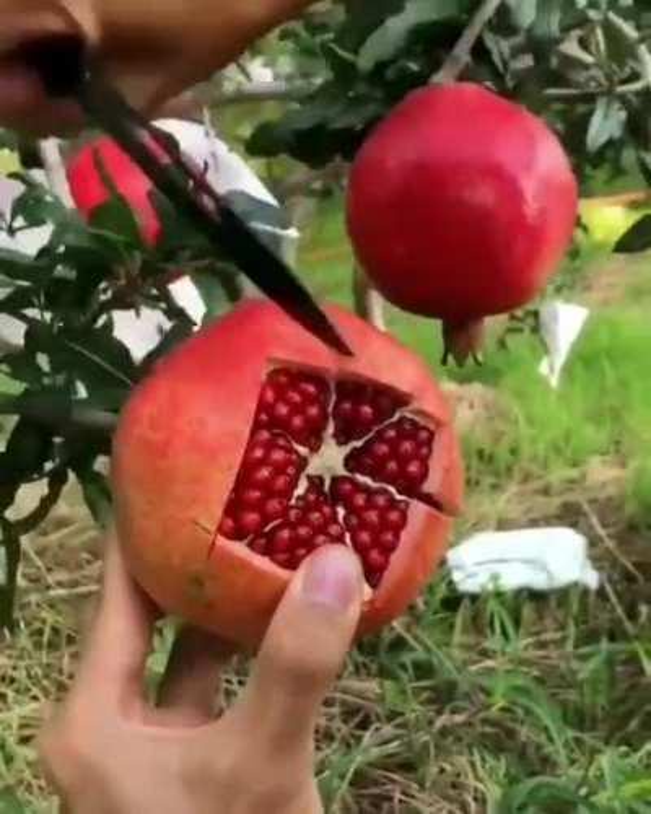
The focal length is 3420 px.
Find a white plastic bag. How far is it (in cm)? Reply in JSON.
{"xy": [523, 560], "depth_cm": 414.2}
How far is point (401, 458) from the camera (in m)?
2.25
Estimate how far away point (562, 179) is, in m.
2.39
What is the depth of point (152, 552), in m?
2.18
